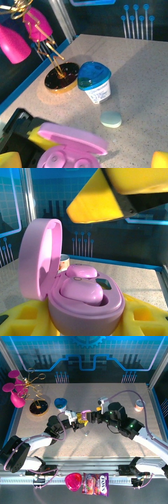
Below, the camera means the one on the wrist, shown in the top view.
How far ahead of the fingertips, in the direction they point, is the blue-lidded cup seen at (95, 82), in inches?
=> 13.4
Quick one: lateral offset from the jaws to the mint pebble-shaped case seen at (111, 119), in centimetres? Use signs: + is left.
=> -7.2
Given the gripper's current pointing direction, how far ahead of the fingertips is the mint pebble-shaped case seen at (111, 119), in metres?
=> 0.297
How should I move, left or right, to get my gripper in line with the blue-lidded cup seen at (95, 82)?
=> right
